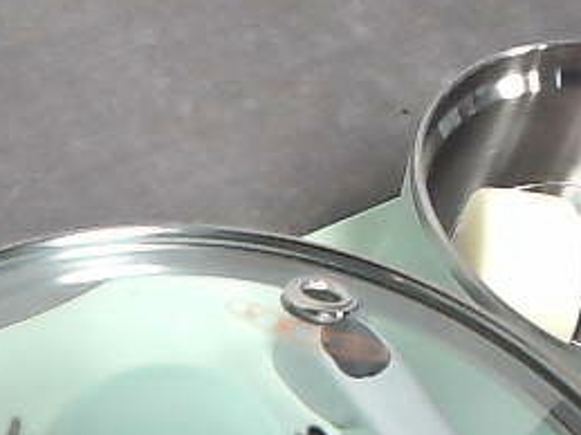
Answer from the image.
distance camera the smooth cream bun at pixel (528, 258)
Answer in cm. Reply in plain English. The smooth cream bun at pixel (528, 258) lies at roughly 36 centimetres from the camera.
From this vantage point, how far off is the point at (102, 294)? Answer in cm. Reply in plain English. Measured from the camera, the point at (102, 294) is 18 centimetres away.
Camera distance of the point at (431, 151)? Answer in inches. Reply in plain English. The camera sees the point at (431, 151) at a depth of 14 inches.
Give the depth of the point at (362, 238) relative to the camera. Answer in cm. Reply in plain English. The z-distance from the camera to the point at (362, 238) is 44 centimetres.
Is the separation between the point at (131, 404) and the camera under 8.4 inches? Yes.
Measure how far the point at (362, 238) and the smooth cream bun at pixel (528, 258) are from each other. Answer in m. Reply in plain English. In the real scene, the point at (362, 238) and the smooth cream bun at pixel (528, 258) are separated by 0.10 metres, point to point.
